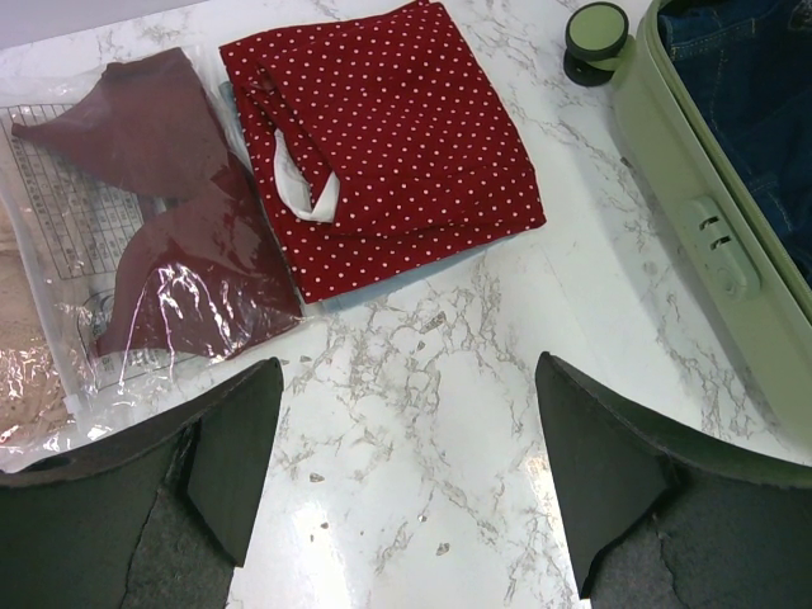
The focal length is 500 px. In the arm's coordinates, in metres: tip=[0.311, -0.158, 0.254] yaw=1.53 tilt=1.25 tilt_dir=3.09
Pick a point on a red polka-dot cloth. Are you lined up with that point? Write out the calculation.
Red polka-dot cloth: at (385, 102)
Spot straight below the gripper: (404, 447)
Error right in the image ≈ -0.017 m
Error up in the image ≈ 0.269 m
Image right, in the arm's axes = (cos(yaw), sin(yaw)) = (cos(1.53), sin(1.53)) = (0.041, 0.999)
Image up, in the arm's axes = (-sin(yaw), cos(yaw)) = (-0.999, 0.041)
Move = error right × image right + error up × image up = -0.017 × (0.041, 0.999) + 0.269 × (-0.999, 0.041) = (-0.269, -0.006) m
Goal = tip + move = (0.311, -0.158) + (-0.269, -0.006) = (0.042, -0.164) m
Distance to move = √((-0.269)² + (-0.006)²) = 0.269 m
Lined up (within 0.02 m)? 0.269 ≥ 0.02, so no
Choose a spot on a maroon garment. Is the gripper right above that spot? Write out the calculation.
Maroon garment: at (204, 286)
Spot straight below the gripper: (404, 447)
Error right in the image ≈ -0.154 m
Error up in the image ≈ 0.116 m
Image right, in the arm's axes = (cos(yaw), sin(yaw)) = (cos(1.53), sin(1.53)) = (0.041, 0.999)
Image up, in the arm's axes = (-sin(yaw), cos(yaw)) = (-0.999, 0.041)
Move = error right × image right + error up × image up = -0.154 × (0.041, 0.999) + 0.116 × (-0.999, 0.041) = (-0.122, -0.149) m
Goal = tip + move = (0.311, -0.158) + (-0.122, -0.149) = (0.189, -0.307) m
Distance to move = √((-0.122)² + (-0.149)²) = 0.193 m
Lined up (within 0.02 m)? 0.193 ≥ 0.02, so no
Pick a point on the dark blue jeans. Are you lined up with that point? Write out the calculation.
Dark blue jeans: at (740, 53)
Spot straight below the gripper: (404, 447)
Error right in the image ≈ 0.264 m
Error up in the image ≈ 0.288 m
Image right, in the arm's axes = (cos(yaw), sin(yaw)) = (cos(1.53), sin(1.53)) = (0.041, 0.999)
Image up, in the arm's axes = (-sin(yaw), cos(yaw)) = (-0.999, 0.041)
Move = error right × image right + error up × image up = 0.264 × (0.041, 0.999) + 0.288 × (-0.999, 0.041) = (-0.277, 0.276) m
Goal = tip + move = (0.311, -0.158) + (-0.277, 0.276) = (0.034, 0.118) m
Distance to move = √((-0.277)² + 0.276²) = 0.391 m
Lined up (within 0.02 m)? 0.391 ≥ 0.02, so no
